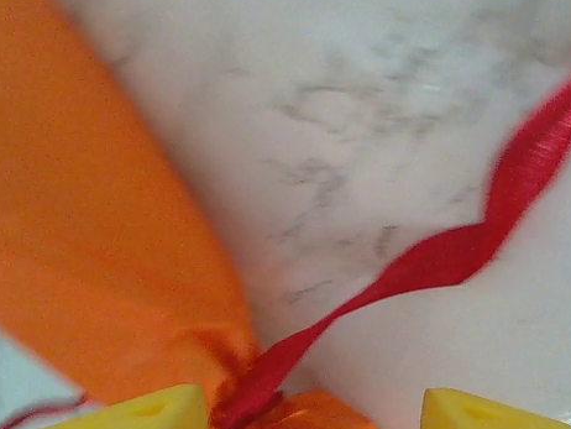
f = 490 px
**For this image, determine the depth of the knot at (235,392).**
The knot at (235,392) sits about 6.9 inches away.

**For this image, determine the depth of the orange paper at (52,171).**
The orange paper at (52,171) sits about 6.8 inches away.

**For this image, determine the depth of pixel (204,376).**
Pixel (204,376) sits about 6.7 inches away.

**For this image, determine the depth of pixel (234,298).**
Pixel (234,298) sits about 7.1 inches away.

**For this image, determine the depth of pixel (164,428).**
Pixel (164,428) sits about 2.9 inches away.

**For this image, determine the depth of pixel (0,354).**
Pixel (0,354) sits about 20.0 inches away.

